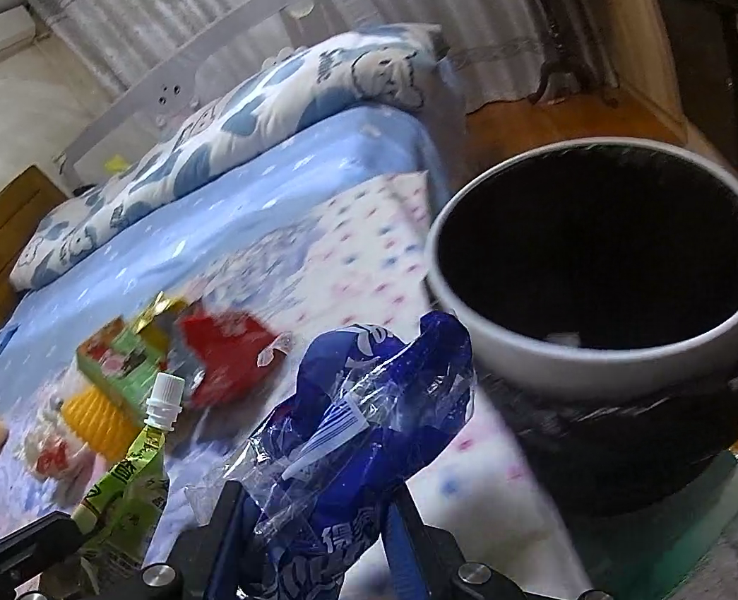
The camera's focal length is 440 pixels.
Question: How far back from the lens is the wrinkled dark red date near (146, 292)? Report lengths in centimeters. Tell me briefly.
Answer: I can't see the wrinkled dark red date here.

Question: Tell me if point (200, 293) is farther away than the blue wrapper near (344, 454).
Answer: Yes.

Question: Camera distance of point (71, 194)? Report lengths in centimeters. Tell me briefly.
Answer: The depth of point (71, 194) is 209.1 centimeters.

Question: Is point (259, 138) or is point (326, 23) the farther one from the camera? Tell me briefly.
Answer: Given point (259, 138) and point (326, 23), the farther one from the lens is point (326, 23).

